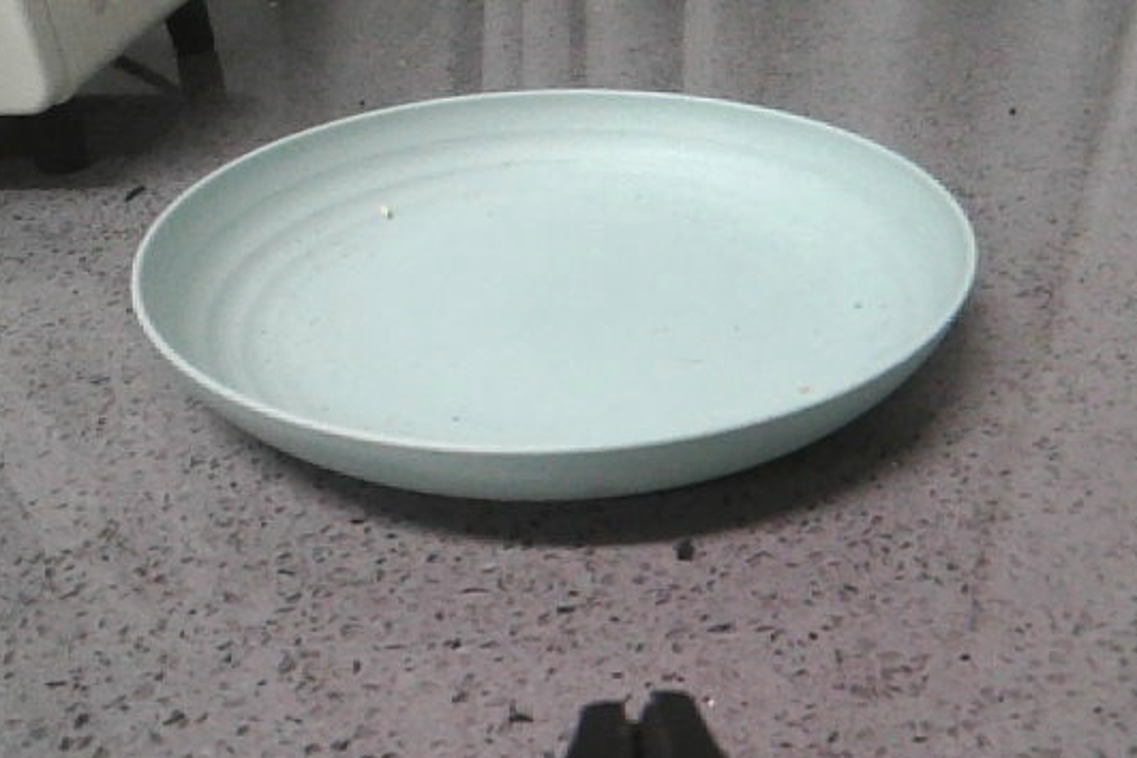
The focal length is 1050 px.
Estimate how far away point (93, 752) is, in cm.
16.6
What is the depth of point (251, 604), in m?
0.19
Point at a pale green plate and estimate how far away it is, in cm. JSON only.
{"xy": [553, 290], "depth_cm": 28.2}
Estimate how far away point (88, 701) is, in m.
0.17
